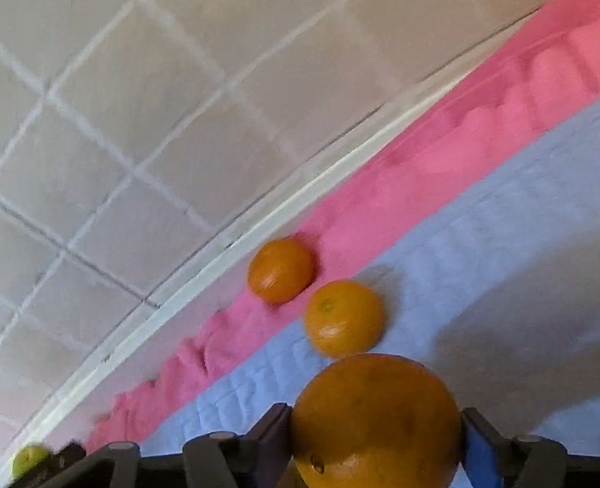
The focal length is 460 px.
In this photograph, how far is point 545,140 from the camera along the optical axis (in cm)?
22.7

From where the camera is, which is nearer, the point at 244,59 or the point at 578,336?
the point at 578,336

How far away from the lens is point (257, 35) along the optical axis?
0.795 ft

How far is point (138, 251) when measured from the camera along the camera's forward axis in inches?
12.28

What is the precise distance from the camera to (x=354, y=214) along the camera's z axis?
0.286 m

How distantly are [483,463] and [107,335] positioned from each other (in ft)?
1.068

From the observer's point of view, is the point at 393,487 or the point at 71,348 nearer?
the point at 393,487

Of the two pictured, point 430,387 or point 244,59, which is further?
point 244,59

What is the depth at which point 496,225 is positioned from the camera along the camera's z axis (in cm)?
21.9

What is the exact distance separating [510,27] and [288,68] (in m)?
0.146

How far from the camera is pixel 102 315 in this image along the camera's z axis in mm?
337

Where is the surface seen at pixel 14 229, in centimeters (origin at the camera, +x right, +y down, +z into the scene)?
(-19.5, -1.6, 27.4)

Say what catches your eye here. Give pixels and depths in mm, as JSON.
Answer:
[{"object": "small orange", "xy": [344, 316], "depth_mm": 222}]

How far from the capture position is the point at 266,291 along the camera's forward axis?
0.286 meters

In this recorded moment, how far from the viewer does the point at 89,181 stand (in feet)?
0.890

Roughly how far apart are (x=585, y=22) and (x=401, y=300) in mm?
212

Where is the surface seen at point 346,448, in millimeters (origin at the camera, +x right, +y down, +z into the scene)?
(11, 51, 109)

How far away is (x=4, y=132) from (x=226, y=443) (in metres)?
0.241
